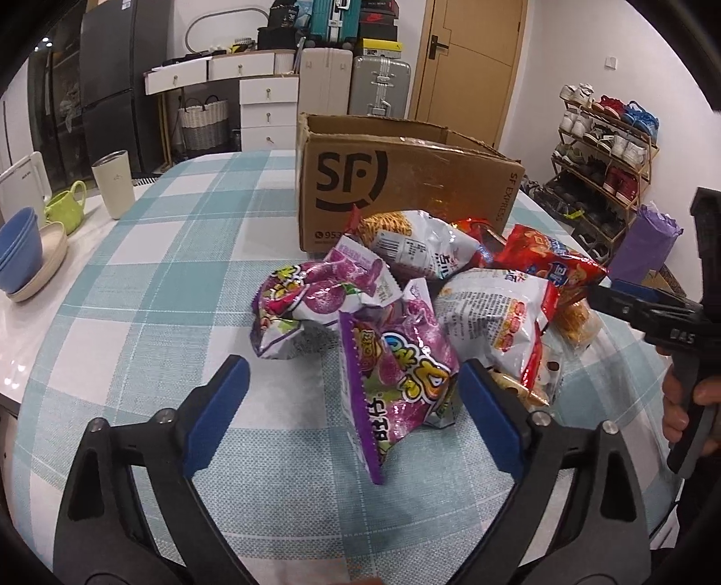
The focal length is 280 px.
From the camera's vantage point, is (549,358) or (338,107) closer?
(549,358)

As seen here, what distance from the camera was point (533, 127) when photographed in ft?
6.92

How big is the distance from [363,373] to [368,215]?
0.574 ft

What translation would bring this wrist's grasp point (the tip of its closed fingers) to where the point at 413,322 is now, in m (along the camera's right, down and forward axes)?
(0.037, -0.011, 0.035)

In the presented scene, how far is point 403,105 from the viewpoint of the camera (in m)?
1.81

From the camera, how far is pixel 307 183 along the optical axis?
0.794 feet

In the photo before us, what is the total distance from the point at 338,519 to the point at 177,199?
19.60 inches

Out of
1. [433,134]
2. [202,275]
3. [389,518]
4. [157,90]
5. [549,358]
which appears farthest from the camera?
[157,90]

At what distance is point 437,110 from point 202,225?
2814 millimetres

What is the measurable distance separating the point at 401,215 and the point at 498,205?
157 mm

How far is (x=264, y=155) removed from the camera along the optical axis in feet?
1.89

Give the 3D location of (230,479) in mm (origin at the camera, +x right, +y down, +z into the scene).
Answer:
(-81, 129, 135)

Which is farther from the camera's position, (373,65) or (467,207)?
(373,65)

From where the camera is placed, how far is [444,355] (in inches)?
6.26

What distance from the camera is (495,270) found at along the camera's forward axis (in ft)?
0.68

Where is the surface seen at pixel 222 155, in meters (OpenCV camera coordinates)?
(-0.322, -0.315, 0.577)

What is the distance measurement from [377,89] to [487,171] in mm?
1963

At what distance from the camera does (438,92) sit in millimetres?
2201

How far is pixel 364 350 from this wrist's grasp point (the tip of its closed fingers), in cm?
1.8

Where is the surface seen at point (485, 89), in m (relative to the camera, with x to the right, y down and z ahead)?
(1.402, -2.062, 2.169)

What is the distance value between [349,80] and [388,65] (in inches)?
12.37

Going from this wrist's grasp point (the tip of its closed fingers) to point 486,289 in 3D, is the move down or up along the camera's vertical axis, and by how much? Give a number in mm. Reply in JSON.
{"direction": "up", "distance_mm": 30}

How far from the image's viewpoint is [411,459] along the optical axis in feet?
0.53

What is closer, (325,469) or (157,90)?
(325,469)

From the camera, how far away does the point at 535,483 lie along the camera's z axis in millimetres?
41

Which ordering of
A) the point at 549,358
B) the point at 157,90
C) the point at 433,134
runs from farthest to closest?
the point at 157,90
the point at 433,134
the point at 549,358

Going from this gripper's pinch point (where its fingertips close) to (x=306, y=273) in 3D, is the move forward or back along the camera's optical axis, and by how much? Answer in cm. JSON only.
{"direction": "forward", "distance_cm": 5.3}
